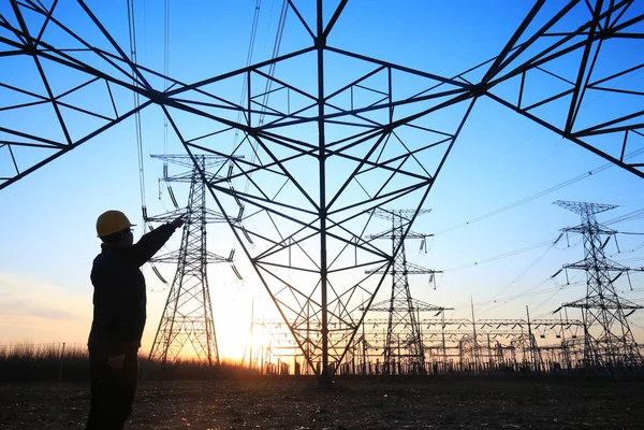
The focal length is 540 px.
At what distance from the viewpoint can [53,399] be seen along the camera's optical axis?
11.4 metres

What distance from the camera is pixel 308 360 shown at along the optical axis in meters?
12.9

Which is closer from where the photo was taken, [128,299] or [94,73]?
[128,299]

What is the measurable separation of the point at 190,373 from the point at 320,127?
2618cm

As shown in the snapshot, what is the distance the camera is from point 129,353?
358cm

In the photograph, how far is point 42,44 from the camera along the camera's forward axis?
723cm

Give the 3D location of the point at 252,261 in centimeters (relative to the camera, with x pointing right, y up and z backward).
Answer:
(-162, -110, -1269)

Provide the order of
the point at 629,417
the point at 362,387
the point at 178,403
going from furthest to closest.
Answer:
the point at 362,387, the point at 178,403, the point at 629,417

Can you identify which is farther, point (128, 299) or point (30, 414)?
point (30, 414)

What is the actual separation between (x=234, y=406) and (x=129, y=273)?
5982 millimetres

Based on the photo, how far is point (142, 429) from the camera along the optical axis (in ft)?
20.2

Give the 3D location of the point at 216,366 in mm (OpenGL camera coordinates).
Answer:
(-5486, -7825, -28062)

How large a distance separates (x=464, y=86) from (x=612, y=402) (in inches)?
246

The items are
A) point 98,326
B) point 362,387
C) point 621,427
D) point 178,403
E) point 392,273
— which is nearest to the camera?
point 98,326

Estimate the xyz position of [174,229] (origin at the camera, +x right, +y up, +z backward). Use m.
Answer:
(-1.14, -0.11, -4.18)

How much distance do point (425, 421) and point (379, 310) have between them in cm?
3006

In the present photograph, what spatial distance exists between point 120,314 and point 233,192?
8.65 m

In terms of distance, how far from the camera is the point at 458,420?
659cm

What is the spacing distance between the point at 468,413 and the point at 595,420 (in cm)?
164

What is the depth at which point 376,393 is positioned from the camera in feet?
40.1

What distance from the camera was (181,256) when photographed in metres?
26.6

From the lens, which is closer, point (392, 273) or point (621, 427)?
point (621, 427)

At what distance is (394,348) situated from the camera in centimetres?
3469
